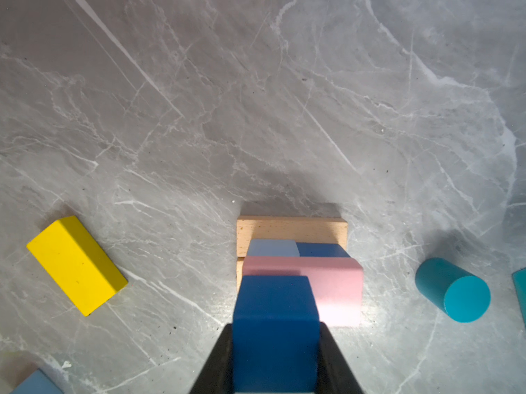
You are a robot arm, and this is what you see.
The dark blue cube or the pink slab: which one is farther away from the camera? pink slab
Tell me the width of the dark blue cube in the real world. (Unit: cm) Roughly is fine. 3
